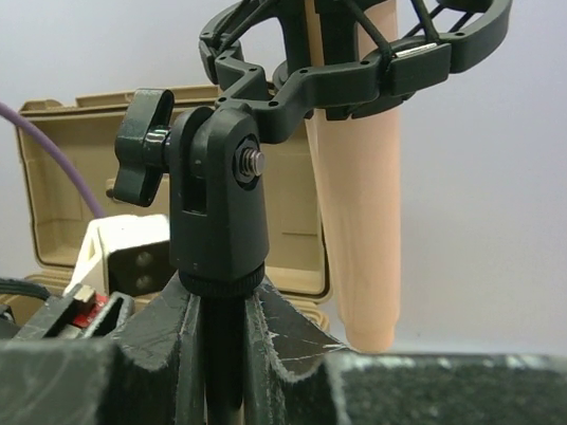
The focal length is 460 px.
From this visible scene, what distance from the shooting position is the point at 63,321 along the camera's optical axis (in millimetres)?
193

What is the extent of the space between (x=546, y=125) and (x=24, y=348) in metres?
0.66

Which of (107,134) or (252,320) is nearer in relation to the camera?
(252,320)

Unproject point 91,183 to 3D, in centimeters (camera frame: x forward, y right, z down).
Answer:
(62.0, -27.1, -4.1)

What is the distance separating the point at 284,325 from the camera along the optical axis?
9.2 centimetres

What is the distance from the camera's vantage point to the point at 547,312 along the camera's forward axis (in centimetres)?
67.4

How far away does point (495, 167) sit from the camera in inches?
24.39

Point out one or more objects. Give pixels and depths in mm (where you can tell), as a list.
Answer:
- shock mount [363, 60]
- swivel joint [219, 204]: 98 mm
- microphone [354, 215]

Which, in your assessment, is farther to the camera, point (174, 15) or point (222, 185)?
point (174, 15)

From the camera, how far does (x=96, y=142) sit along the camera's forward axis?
0.59 metres

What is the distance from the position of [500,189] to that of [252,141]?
0.60 metres

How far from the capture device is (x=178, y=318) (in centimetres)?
9.2

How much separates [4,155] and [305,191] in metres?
0.62

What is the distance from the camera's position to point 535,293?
668 millimetres

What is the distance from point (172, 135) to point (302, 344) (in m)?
0.05

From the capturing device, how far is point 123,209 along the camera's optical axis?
59.9 centimetres

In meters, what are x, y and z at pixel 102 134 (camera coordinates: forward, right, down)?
(0.585, -0.241, -0.103)

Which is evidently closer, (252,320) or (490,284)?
(252,320)
